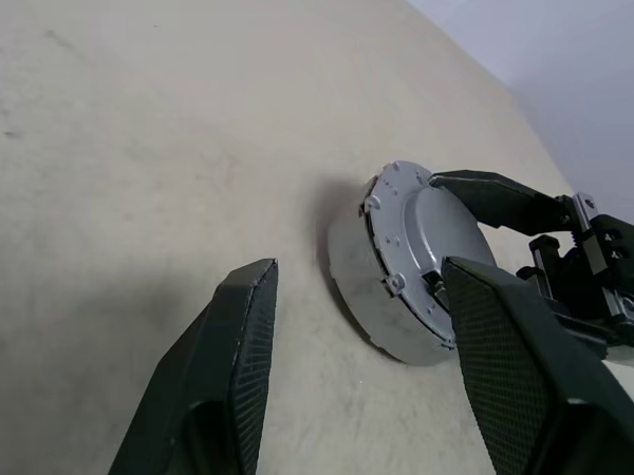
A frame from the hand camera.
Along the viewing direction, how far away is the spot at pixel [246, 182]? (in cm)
17.4 centimeters

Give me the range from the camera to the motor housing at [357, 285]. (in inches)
6.2 inches

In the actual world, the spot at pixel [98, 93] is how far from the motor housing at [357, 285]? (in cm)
11.4 centimeters

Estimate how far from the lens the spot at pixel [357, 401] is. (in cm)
15.1 centimeters

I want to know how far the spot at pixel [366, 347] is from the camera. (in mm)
168 millimeters

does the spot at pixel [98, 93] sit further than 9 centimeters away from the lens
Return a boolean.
true

